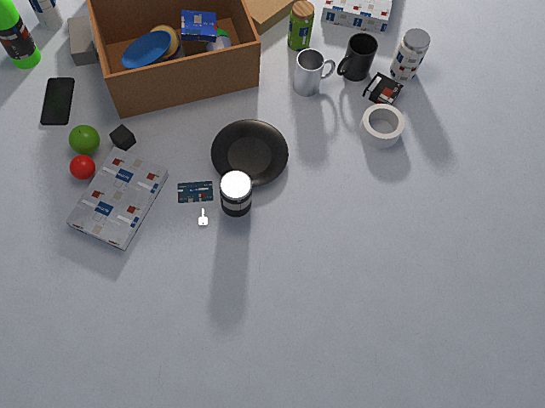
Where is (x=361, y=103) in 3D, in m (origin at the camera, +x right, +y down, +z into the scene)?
(0.237, -0.270, 1.353)

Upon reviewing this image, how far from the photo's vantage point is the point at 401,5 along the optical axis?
4.923 ft

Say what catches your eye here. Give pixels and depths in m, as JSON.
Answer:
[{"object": "plate", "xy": [250, 150], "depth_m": 1.272}, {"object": "can", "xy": [236, 193], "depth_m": 1.106}, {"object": "phone", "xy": [57, 101], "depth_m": 1.295}, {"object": "card", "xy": [195, 191], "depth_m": 1.221}]

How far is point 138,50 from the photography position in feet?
4.229

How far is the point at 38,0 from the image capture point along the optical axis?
4.244ft

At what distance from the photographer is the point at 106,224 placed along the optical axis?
3.746ft

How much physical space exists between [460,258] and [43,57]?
1.209 m

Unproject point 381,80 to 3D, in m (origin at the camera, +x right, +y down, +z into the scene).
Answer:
(0.288, -0.330, 1.351)

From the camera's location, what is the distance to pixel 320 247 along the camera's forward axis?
1.183 m

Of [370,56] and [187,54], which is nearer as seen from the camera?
[370,56]

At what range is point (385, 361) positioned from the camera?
3.570 ft

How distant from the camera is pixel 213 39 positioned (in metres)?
1.308

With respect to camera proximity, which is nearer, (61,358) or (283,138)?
(61,358)

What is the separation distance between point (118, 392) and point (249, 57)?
828 millimetres

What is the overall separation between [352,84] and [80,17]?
77.3 centimetres

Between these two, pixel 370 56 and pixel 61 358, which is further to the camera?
pixel 370 56

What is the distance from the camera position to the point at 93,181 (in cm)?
118.4

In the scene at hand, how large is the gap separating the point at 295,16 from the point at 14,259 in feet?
2.997
